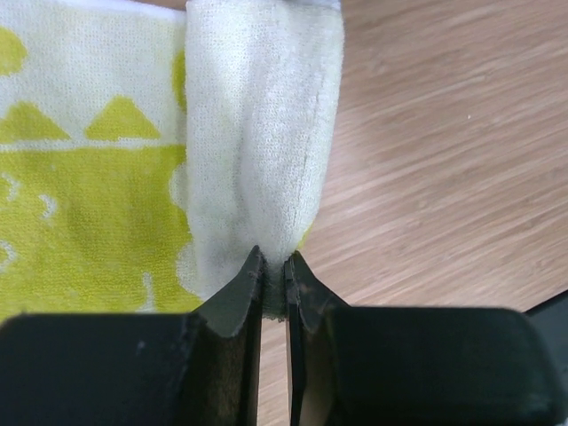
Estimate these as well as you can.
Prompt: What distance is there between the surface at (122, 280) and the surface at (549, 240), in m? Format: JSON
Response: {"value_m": 0.268}

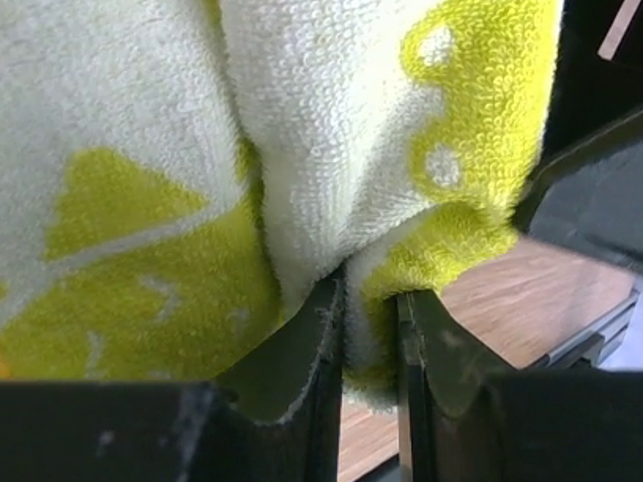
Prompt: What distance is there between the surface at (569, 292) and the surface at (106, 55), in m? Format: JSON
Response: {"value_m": 0.381}

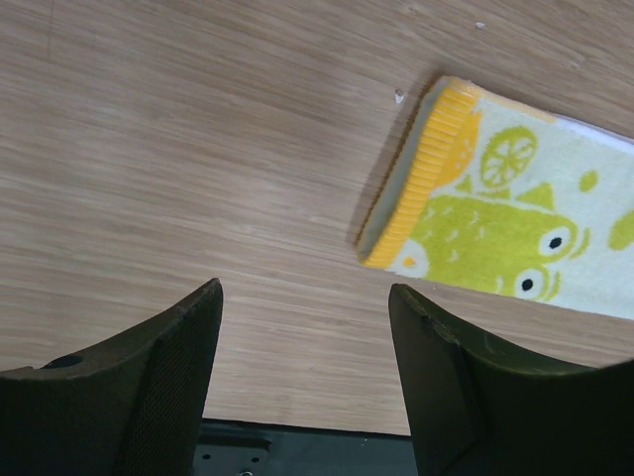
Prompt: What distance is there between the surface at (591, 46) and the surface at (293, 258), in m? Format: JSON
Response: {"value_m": 0.205}

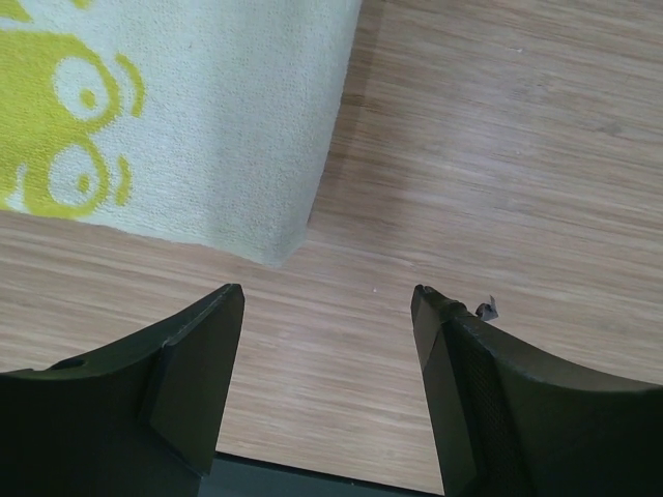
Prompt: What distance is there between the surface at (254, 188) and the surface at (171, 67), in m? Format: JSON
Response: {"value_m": 0.054}

